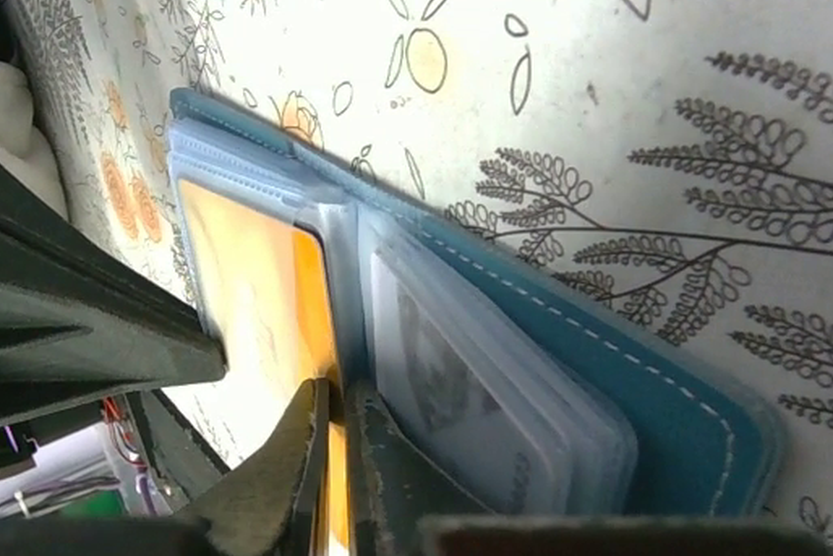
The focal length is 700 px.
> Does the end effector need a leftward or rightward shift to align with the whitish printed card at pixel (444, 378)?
right
